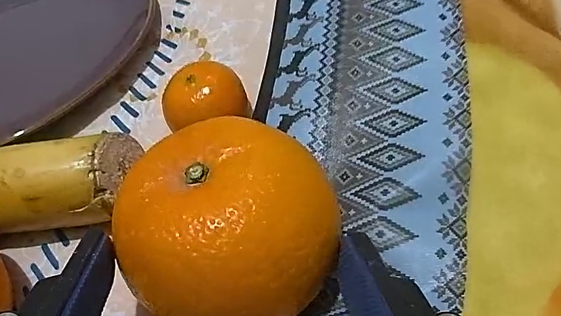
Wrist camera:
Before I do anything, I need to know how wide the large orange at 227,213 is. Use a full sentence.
Side to side, the width of the large orange at 227,213 is about 2.4 in.
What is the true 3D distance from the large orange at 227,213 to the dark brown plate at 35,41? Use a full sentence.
The dark brown plate at 35,41 lies at a distance from the large orange at 227,213 of about 8.2 in.
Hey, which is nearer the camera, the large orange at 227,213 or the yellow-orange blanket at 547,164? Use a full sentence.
Of the large orange at 227,213 and the yellow-orange blanket, the shallower in depth is the large orange.
